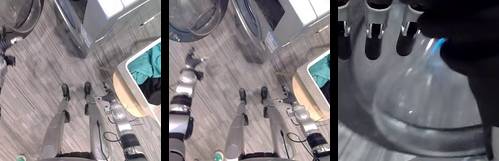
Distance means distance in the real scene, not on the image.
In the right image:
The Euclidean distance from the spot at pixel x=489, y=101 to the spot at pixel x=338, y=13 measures 11.1 centimeters.
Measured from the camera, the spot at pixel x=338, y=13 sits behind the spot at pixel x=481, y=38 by 6.7 centimeters.
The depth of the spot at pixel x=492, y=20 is 6.6 centimeters.
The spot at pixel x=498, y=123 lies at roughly 9.3 centimeters from the camera.
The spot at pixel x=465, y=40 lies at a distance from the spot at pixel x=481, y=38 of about 0.5 centimeters.
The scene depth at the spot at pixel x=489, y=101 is 8.9 centimeters.
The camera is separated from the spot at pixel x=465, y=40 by 7.5 centimeters.
